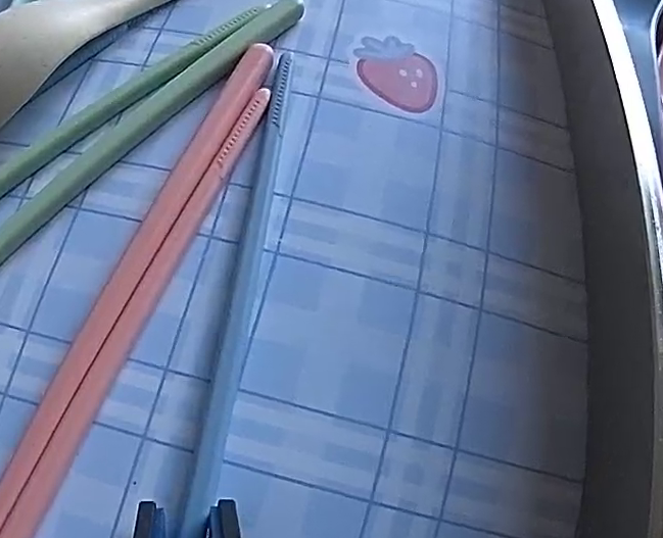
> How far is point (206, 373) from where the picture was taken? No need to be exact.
It's about 14 cm away.
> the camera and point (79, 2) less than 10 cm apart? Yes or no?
No
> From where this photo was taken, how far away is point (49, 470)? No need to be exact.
12 cm from the camera.
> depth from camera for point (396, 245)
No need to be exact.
Roughly 16 cm.
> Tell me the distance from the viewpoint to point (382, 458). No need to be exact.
13 cm or so.
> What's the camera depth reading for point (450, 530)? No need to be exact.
Its depth is about 13 cm.
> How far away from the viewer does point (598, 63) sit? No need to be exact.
Estimated at 15 cm.
